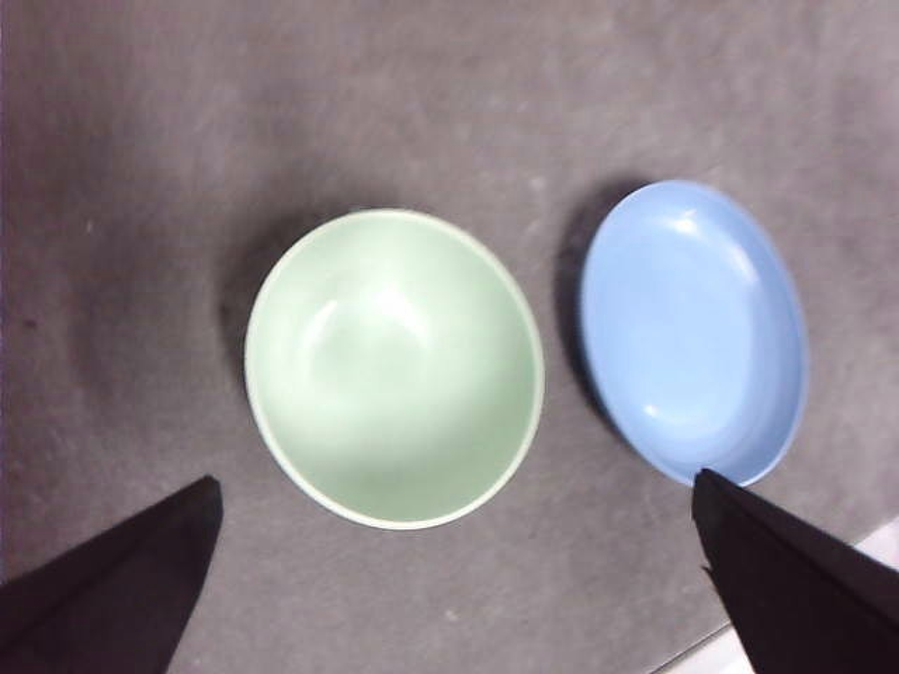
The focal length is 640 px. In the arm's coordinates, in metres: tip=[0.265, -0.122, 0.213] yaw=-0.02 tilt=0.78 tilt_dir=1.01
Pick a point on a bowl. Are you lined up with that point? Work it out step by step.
Bowl: pixel (395, 368)
Spot straight below the gripper: (267, 513)
Offset right in the picture ≈ 0.054 m
Offset up in the picture ≈ 0.069 m
Picture right, in the arm's axes = (cos(yaw), sin(yaw)) = (cos(-0.02), sin(-0.02)) = (1.000, -0.020)
Picture up, in the arm's axes = (-sin(yaw), cos(yaw)) = (0.020, 1.000)
Move = offset right * picture right + offset up * picture up = 0.054 * (1.000, -0.020) + 0.069 * (0.020, 1.000) = (0.055, 0.068) m
Goal = tip + move = (0.265, -0.122) + (0.055, 0.068) = (0.320, -0.054) m
Distance to move = sqrt(0.055^2 + 0.068^2) = 0.087 m
Lined up (within 0.02 m)? 0.087 >= 0.02, so no
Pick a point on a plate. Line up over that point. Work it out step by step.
Plate: pixel (693, 330)
Spot straight below the gripper: (267, 513)
Offset right in the picture ≈ 0.273 m
Offset up in the picture ≈ 0.121 m
Picture right, in the arm's axes = (cos(yaw), sin(yaw)) = (cos(-0.02), sin(-0.02)) = (1.000, -0.020)
Picture up, in the arm's axes = (-sin(yaw), cos(yaw)) = (0.020, 1.000)
Move = offset right * picture right + offset up * picture up = 0.273 * (1.000, -0.020) + 0.121 * (0.020, 1.000) = (0.275, 0.116) m
Goal = tip + move = (0.265, -0.122) + (0.275, 0.116) = (0.540, -0.006) m
Distance to move = sqrt(0.275^2 + 0.116^2) = 0.298 m
Already lined up (within 0.02 m)? 0.298 >= 0.02, so no
